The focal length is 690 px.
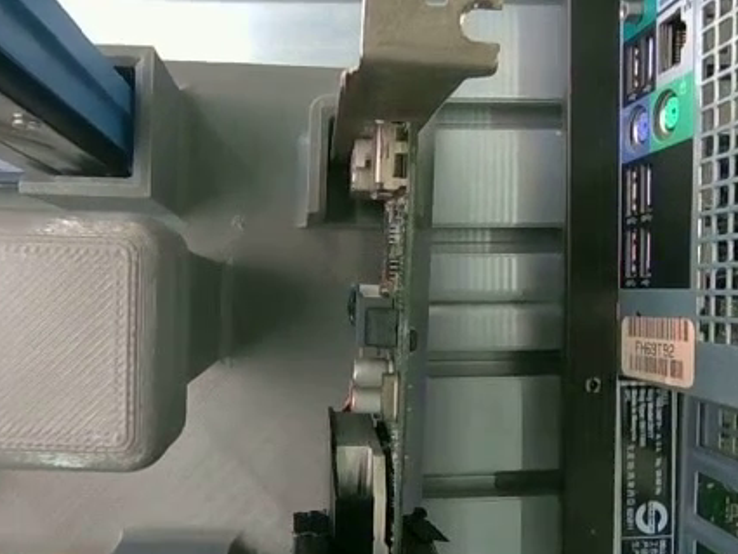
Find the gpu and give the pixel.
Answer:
(388, 332)

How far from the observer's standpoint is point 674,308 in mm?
183

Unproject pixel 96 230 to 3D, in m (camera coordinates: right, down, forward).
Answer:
(-0.030, -0.005, 0.073)

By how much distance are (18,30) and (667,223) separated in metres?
0.159

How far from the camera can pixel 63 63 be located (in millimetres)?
128

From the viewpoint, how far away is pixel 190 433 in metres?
0.212

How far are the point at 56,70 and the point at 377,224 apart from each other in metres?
0.111

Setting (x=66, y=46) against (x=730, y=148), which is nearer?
(x=66, y=46)

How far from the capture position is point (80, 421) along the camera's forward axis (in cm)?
7.2

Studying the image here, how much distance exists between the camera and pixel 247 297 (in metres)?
0.215

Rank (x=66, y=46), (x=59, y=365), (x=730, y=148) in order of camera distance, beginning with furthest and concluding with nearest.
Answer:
(x=730, y=148), (x=66, y=46), (x=59, y=365)

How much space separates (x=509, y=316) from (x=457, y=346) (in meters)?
0.020

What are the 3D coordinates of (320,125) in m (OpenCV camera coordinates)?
(-0.013, -0.038, 0.177)

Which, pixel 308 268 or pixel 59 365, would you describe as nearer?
pixel 59 365

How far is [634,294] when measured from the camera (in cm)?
20.3

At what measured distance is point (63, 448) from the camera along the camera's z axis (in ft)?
0.235

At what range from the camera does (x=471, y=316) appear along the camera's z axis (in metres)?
0.225

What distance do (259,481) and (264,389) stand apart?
0.030 m
